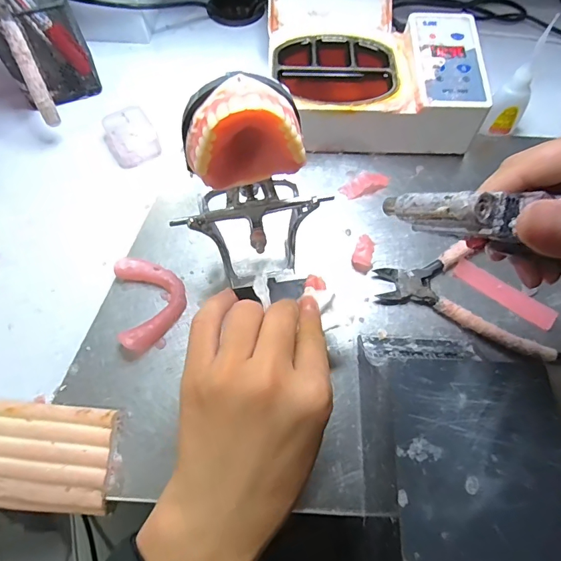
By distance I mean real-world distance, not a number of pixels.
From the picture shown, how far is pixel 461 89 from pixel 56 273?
36.9 centimetres

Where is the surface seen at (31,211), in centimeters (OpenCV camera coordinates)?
(-21.7, -6.0, 36.1)

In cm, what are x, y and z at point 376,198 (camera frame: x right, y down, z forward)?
(8.6, -7.4, 36.9)

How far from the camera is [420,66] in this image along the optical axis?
0.354 metres

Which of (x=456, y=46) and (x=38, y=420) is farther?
(x=456, y=46)

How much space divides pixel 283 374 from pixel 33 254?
0.854 ft

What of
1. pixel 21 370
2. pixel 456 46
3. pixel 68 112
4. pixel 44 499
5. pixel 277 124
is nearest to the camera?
pixel 277 124

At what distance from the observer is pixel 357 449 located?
0.283 metres

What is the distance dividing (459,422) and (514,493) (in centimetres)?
3.6

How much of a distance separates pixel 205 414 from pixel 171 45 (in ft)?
1.409

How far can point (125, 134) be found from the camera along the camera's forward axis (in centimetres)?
38.0

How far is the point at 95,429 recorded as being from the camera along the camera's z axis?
27.7 centimetres

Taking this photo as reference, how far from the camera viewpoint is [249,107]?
0.193 meters

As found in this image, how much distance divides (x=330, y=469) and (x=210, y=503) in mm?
103

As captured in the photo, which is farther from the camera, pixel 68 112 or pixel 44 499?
pixel 68 112

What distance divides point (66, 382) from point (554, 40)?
24.68 inches

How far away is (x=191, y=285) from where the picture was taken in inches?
12.95

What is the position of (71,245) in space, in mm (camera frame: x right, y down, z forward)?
(-173, -30, 347)

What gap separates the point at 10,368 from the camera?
0.304m

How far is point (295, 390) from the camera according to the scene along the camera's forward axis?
19.5 centimetres

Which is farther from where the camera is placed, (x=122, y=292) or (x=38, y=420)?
(x=122, y=292)

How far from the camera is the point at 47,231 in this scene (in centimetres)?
35.4

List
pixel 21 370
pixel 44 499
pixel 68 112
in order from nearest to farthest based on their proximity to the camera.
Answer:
pixel 44 499 → pixel 21 370 → pixel 68 112
